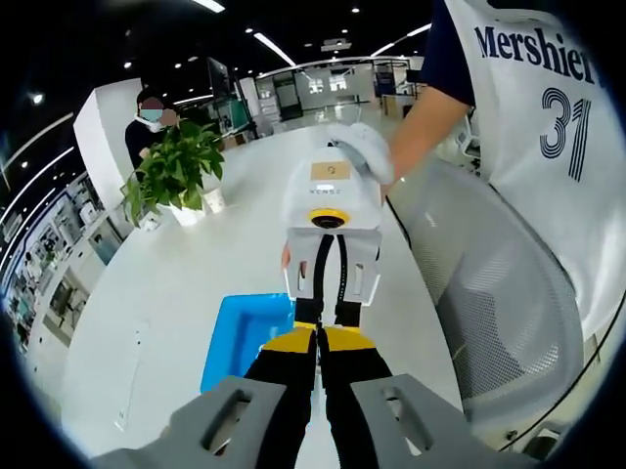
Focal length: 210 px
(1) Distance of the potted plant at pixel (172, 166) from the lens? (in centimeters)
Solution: 44 centimeters
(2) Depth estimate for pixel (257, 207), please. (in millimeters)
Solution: 614 millimeters
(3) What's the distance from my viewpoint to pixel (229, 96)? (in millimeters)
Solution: 1413 millimeters
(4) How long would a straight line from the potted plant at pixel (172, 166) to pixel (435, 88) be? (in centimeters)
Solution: 62 centimeters
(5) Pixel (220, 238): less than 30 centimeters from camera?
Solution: no
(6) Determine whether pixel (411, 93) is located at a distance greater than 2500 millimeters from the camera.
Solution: yes
